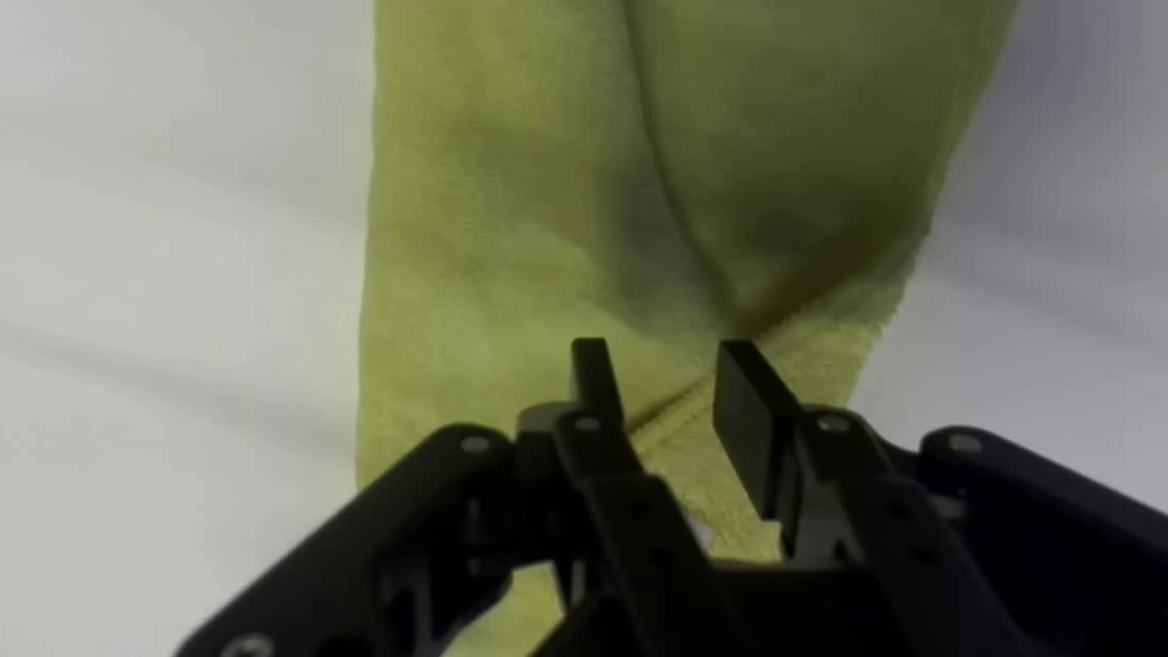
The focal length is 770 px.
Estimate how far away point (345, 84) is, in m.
0.194
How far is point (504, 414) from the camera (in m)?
0.209
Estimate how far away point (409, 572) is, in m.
0.096
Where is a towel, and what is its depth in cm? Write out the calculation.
Pixel: (683, 77)
Edges: (369, 217), (923, 231)
Size in pixels = √((923 − 369)² + (231 − 217)²) = 554 px
True size ≈ 13.8 cm
Distance from the camera = focal length × true size ÷ size in pixels = 770 × 13.8 ÷ 554 = 19.2 cm
